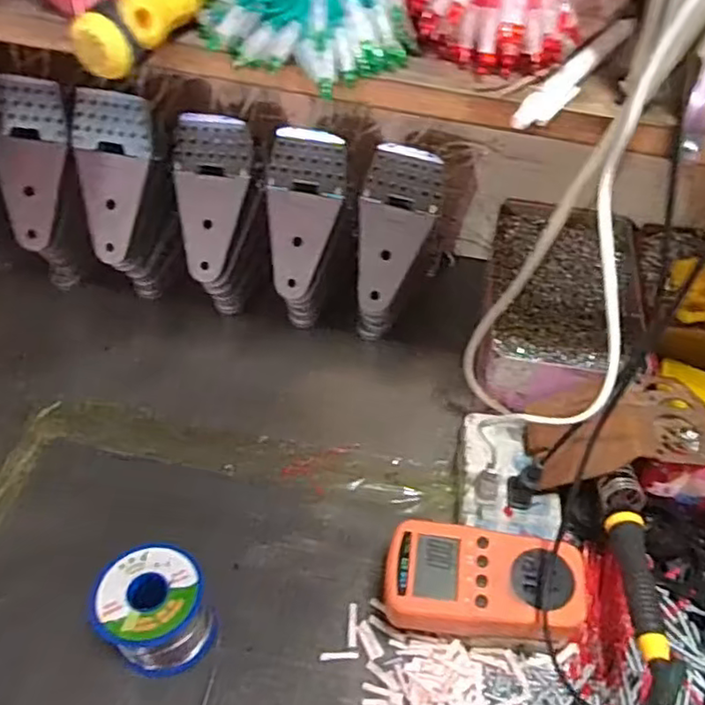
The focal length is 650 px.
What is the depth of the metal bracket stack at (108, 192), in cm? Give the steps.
Opposite edges: (140, 96), (140, 295)
Real span ≈ 17.9 cm
Span in pixels = 295 - 96 = 199 px
Distance from the camera = focal length * real span / span in pixels = 650 * 17.9 / 199 = 58.5 cm
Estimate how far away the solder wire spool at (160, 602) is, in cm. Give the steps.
Opposite edges: (153, 544), (153, 676)
Real span ≈ 8.6 cm
Span in pixels = 676 - 544 = 132 px
Distance from the camera = focal length * real span / span in pixels = 650 * 8.6 / 132 = 42.3 cm
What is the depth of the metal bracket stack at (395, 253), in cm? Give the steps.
Opposite edges: (413, 146), (364, 339)
Real span ≈ 18.0 cm
Span in pixels = sqrt((413 - 364)^2 + (339 - 146)^2) = 199 px
Distance from the camera = focal length * real span / span in pixels = 650 * 18.0 / 199 = 58.8 cm
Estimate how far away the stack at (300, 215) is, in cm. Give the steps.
Opposite edges: (306, 129), (306, 329)
Real span ≈ 18.0 cm
Span in pixels = 329 - 129 = 200 px
Distance from the camera = focal length * real span / span in pixels = 650 * 18.0 / 200 = 58.5 cm
